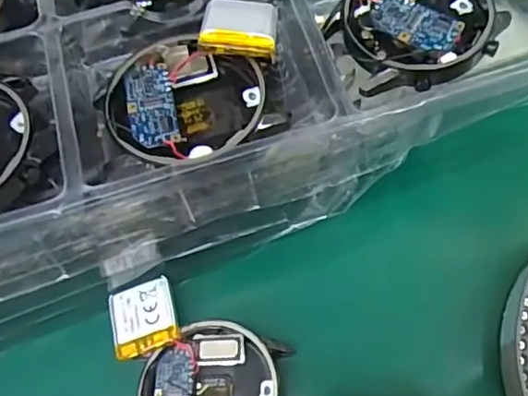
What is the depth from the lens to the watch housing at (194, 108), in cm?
15.6
